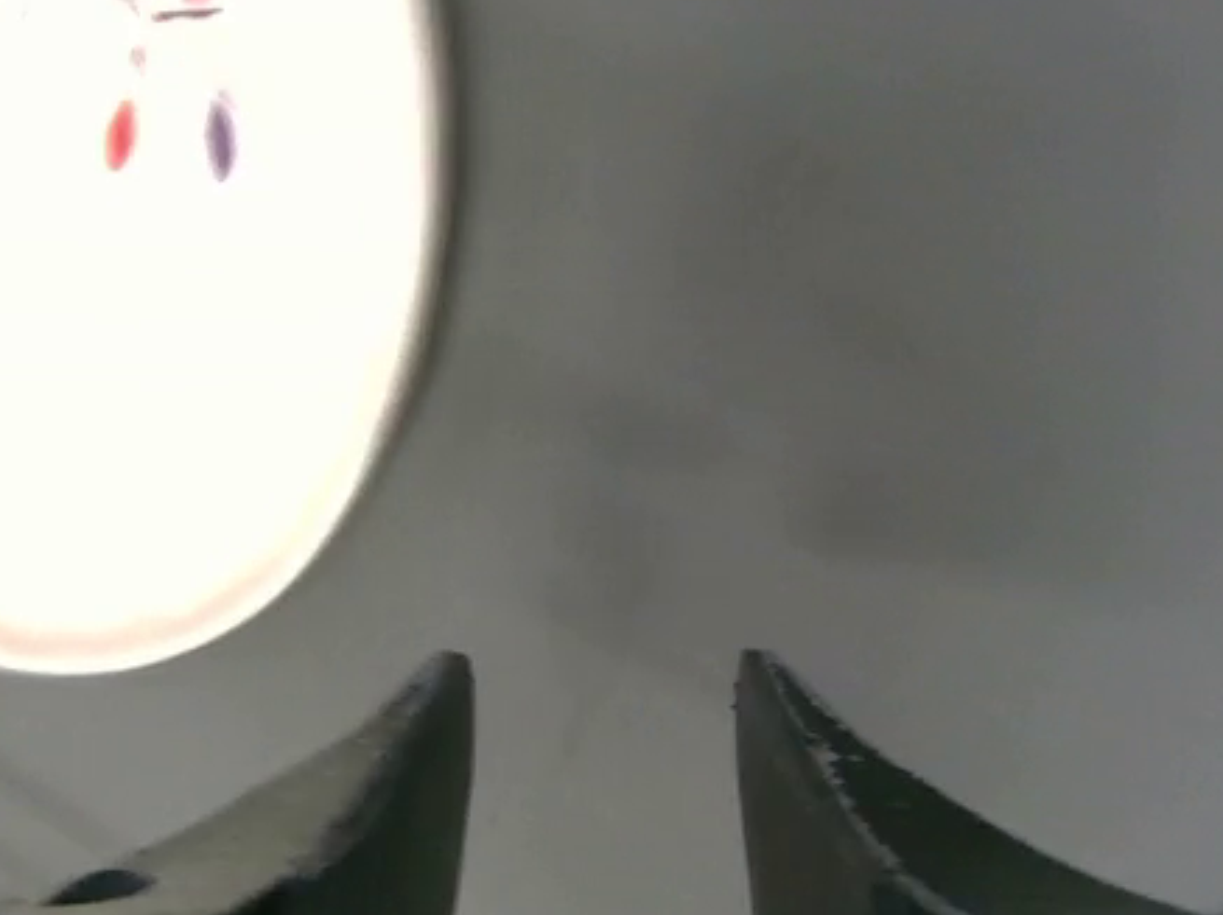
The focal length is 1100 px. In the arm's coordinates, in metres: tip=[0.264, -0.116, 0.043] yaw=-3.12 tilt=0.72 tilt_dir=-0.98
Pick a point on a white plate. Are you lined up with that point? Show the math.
White plate: at (68, 401)
Where the gripper would land if lowered vertically: (686, 605)
Gap right in the image ≈ -0.123 m
Gap up in the image ≈ 0.025 m
Image right, in the arm's axes = (cos(yaw), sin(yaw)) = (cos(-3.12), sin(-3.12)) = (-1.000, -0.022)
Image up, in the arm's axes = (-sin(yaw), cos(yaw)) = (0.022, -1.000)
Move = gap right · image right + gap up · image up = -0.123 · (-1.000, -0.022) + 0.025 · (0.022, -1.000) = (0.124, -0.022) m
Goal = tip + move = (0.264, -0.116) + (0.124, -0.022) = (0.388, -0.138) m
Distance to move = √(0.124² + (-0.022)²) = 0.126 m
Lined up (within 0.02 m)? 0.126 ≥ 0.02, so no
